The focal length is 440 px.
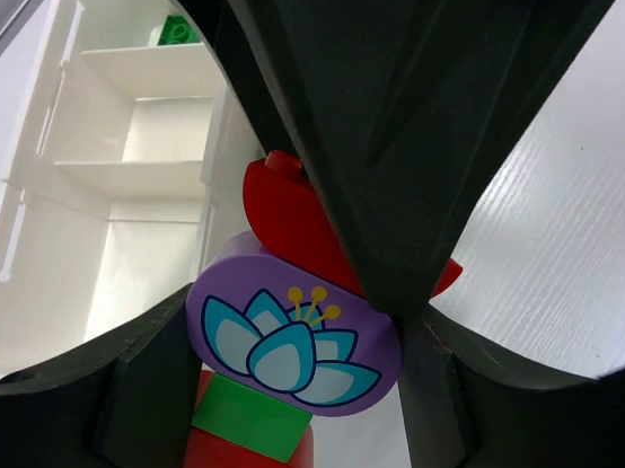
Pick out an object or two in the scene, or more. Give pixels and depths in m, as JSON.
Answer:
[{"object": "purple flower-printed brick", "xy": [291, 336], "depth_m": 0.120}, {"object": "green brick", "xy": [248, 415], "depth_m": 0.129}]

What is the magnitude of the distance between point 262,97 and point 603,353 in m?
0.25

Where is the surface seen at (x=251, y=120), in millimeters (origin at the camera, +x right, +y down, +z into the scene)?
(-19, -36, 140)

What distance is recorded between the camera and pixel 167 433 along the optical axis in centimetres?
10.7

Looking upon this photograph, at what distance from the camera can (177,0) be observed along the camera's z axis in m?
0.13

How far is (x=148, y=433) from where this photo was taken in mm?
96

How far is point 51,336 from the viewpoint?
0.998 ft

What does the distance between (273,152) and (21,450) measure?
3.21 inches

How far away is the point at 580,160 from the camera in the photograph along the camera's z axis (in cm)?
28.7

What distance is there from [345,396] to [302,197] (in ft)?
0.19

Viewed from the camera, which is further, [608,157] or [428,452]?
[608,157]

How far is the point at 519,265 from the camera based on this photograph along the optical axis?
0.28m

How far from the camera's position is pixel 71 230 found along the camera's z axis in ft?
1.05

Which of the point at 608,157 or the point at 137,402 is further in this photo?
the point at 608,157

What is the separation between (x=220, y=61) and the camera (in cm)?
13.4

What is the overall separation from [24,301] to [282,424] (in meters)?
0.24

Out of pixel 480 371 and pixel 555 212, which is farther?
pixel 555 212

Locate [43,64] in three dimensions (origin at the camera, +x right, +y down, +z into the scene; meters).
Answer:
(-0.179, -0.112, 0.294)
